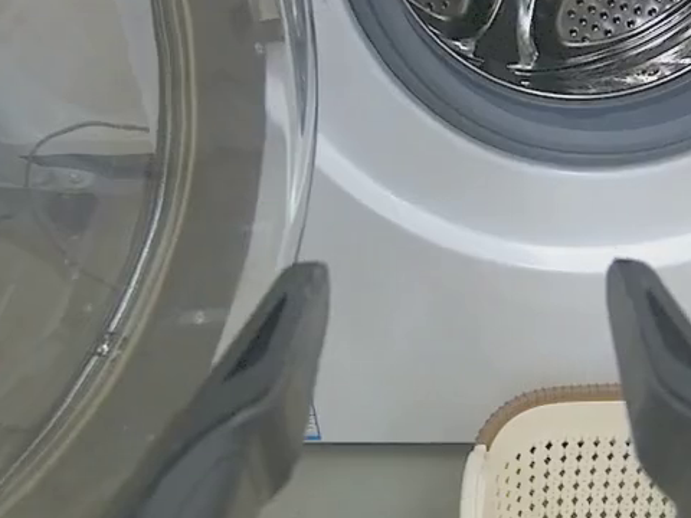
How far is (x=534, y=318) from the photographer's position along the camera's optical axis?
53.5 centimetres

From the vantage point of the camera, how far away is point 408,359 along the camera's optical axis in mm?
583

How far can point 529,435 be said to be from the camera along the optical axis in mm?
526

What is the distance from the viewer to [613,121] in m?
0.462

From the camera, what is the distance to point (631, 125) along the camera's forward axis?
1.487ft

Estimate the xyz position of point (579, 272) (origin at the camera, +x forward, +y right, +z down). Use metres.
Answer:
(0.503, 0.171, 0.011)

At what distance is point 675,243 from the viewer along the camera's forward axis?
0.485m

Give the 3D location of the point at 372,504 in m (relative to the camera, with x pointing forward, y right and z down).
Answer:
(0.642, 0.024, 0.220)

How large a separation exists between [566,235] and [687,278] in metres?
0.096

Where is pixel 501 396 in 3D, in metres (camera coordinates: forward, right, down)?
(0.592, 0.131, 0.119)

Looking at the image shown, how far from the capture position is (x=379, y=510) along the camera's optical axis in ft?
2.086

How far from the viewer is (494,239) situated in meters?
0.513

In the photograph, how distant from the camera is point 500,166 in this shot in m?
0.483
